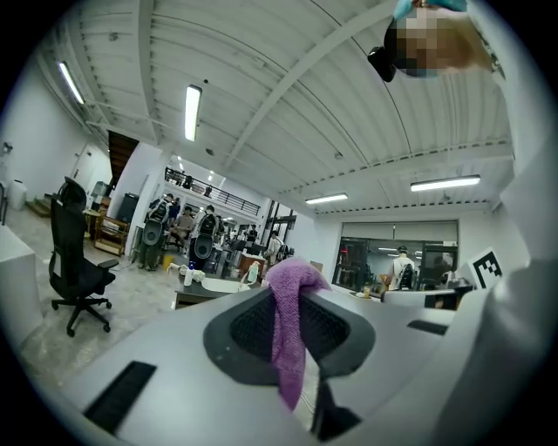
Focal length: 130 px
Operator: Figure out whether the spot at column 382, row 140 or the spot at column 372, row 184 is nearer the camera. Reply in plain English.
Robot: Closer: the spot at column 382, row 140
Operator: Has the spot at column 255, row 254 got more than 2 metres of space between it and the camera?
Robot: Yes.
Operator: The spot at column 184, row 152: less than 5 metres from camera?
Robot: Yes.
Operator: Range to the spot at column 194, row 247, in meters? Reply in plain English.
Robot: The spot at column 194, row 247 sits about 2.19 metres away.
